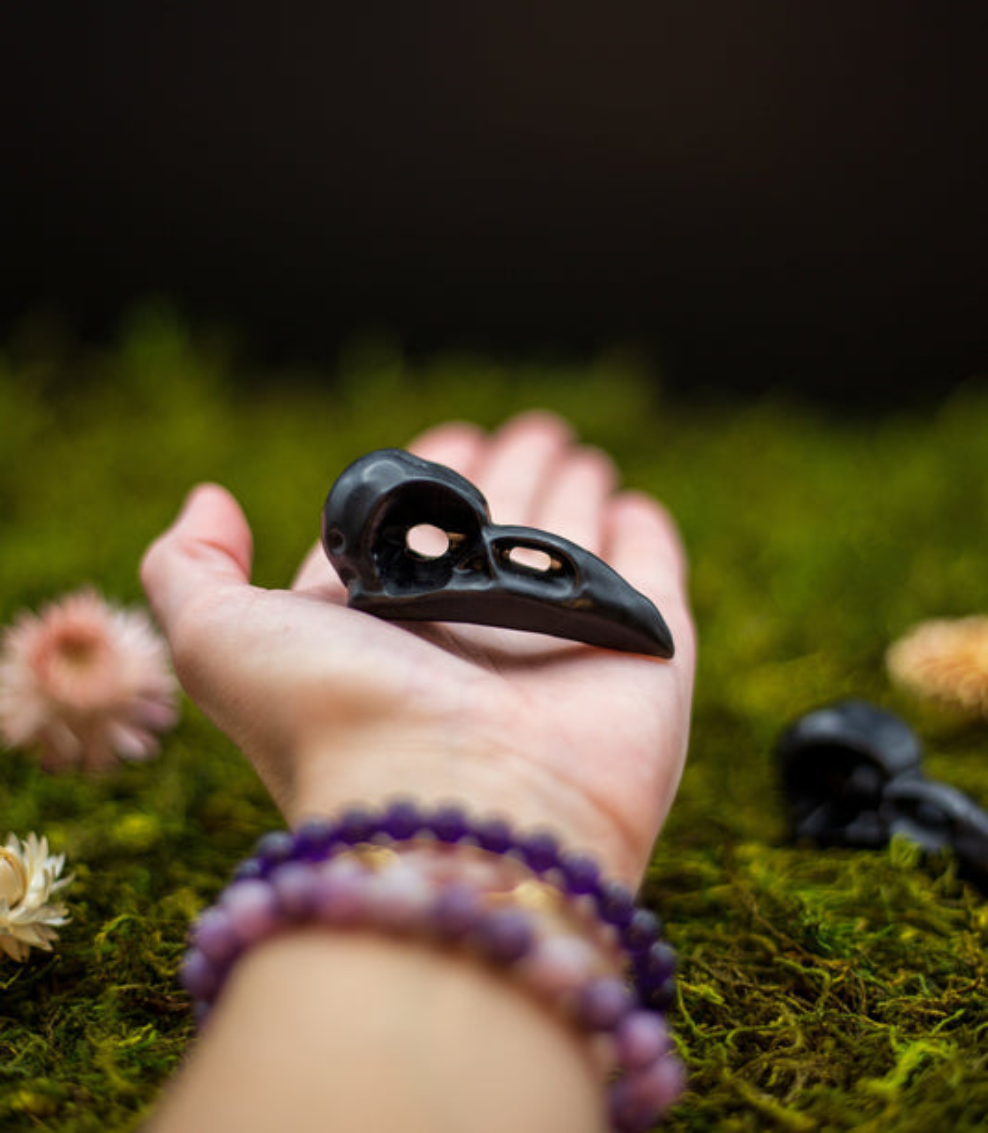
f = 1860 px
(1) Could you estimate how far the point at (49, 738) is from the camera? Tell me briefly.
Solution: It's 37.3 centimetres away.
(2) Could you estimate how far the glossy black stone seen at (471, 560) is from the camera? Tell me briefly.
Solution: Estimated at 32.1 centimetres.
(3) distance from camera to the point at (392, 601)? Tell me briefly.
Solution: Around 31.6 centimetres.
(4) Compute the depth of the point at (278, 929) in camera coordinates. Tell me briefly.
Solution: That's 26.9 centimetres.
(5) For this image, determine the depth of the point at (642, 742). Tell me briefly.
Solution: Approximately 30.0 centimetres.
